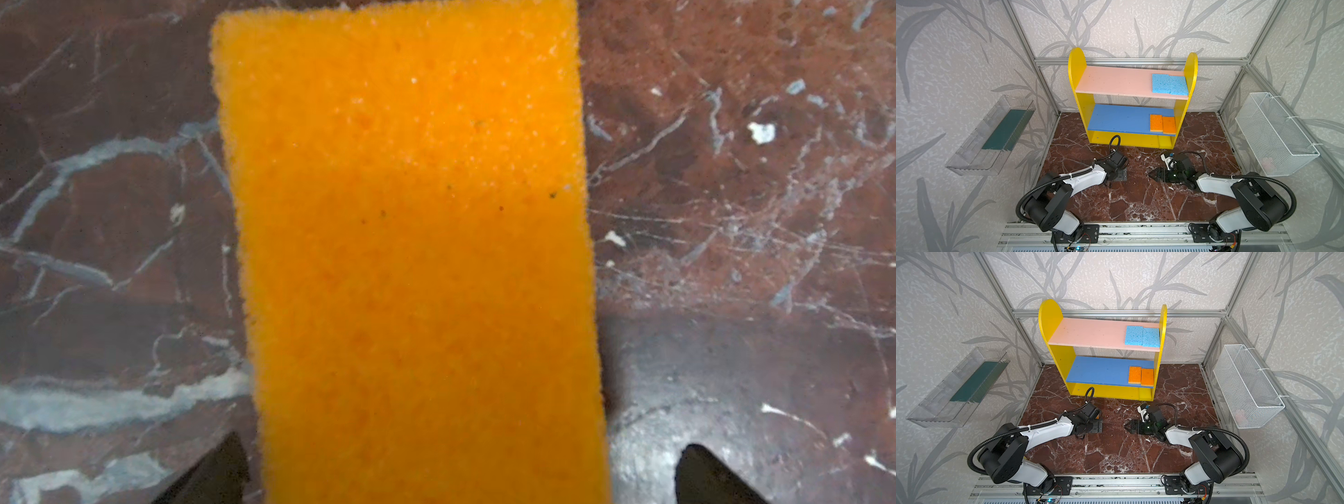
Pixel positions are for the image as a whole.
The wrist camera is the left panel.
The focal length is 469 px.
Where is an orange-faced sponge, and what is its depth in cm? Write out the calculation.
Pixel: (414, 283)
Edges: (246, 325), (595, 296)
Size in the image = sqrt((595 - 246)**2 + (325 - 296)**2) = 350 px
Physical size ~ 6.7 cm
Depth = focal length * physical size / size in the image = 469 * 6.7 / 350 = 9.0 cm
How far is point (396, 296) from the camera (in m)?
0.089
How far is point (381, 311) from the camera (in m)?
0.089
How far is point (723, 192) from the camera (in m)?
0.112
